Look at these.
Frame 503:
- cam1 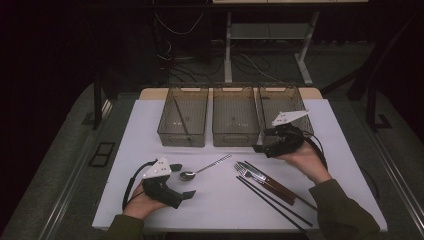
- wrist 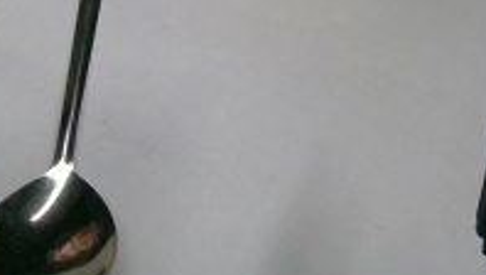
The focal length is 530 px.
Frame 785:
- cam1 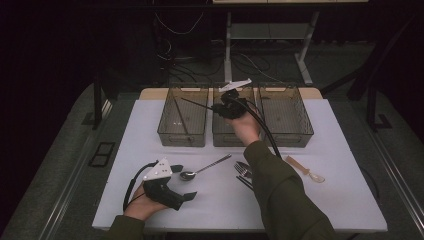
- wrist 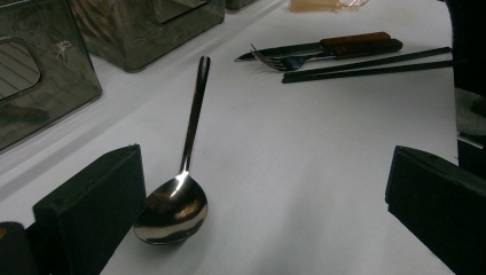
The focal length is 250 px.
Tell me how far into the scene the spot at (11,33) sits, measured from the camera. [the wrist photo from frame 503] The spot at (11,33) sits about 18.2cm away.
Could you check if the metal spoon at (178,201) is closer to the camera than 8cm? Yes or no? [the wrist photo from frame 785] no
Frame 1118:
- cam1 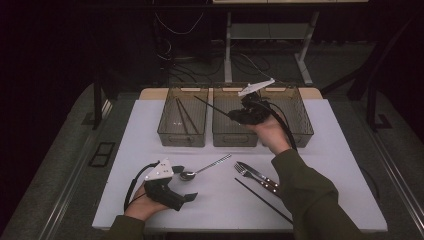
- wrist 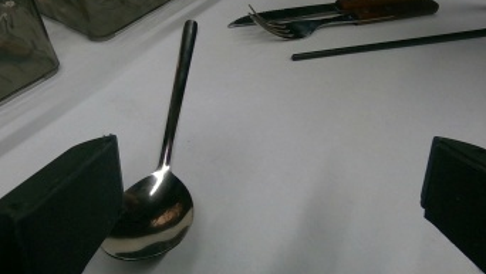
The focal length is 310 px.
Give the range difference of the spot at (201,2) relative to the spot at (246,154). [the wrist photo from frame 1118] It's 9.6cm farther away.
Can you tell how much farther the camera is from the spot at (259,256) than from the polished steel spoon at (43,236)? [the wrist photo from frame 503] Around 3.2cm deeper.
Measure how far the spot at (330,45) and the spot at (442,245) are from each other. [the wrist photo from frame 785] roughly 25.4cm
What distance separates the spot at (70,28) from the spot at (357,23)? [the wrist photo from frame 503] Estimated: 11.6cm.
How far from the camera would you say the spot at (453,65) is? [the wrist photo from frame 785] Roughly 28.9cm.
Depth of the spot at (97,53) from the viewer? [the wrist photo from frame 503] About 18.5cm from the camera.
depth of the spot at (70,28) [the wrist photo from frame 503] Around 19.0cm.
